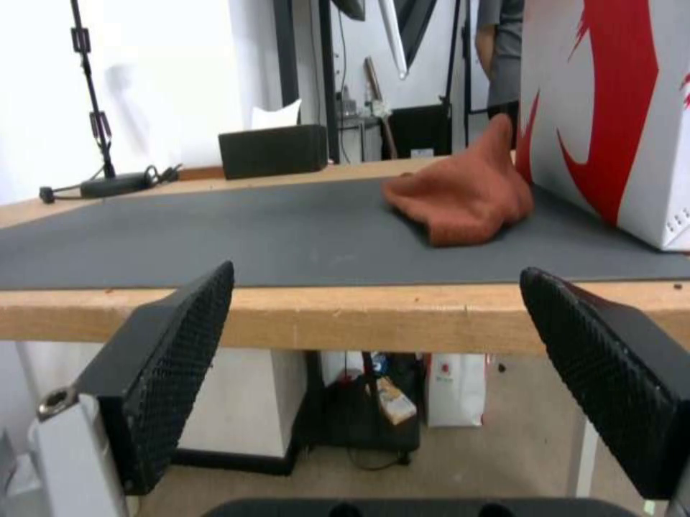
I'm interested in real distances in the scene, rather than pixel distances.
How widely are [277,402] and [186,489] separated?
0.42 meters

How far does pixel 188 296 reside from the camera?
9.3 cm

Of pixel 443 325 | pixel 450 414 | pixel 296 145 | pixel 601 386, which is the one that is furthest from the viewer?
pixel 450 414

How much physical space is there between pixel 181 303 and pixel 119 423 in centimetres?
2.8

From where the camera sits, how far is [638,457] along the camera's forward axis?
76mm

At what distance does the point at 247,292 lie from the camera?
0.23m

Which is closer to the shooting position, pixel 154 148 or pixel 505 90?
pixel 154 148

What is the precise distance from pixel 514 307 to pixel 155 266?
0.27 metres

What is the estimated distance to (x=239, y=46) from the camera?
900 millimetres

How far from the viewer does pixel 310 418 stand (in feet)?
4.09

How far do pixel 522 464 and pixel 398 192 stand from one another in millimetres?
1005

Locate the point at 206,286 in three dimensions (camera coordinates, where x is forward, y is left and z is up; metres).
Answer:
(0.099, 0.039, -0.006)

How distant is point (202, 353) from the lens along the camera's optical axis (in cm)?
9.6

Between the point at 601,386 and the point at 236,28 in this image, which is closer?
the point at 601,386

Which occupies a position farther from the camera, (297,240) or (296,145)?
(296,145)

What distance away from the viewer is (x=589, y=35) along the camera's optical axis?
277mm

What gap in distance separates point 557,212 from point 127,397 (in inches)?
13.65

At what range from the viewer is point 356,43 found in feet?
8.80

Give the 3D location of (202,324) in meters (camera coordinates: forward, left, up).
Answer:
(0.096, 0.039, -0.014)

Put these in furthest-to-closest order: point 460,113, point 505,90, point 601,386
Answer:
point 460,113 → point 505,90 → point 601,386

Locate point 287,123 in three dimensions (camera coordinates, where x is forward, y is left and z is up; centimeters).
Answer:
(83.6, 13.6, 24.3)

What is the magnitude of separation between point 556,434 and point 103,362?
1.37 metres

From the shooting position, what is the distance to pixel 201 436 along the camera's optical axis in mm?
1179
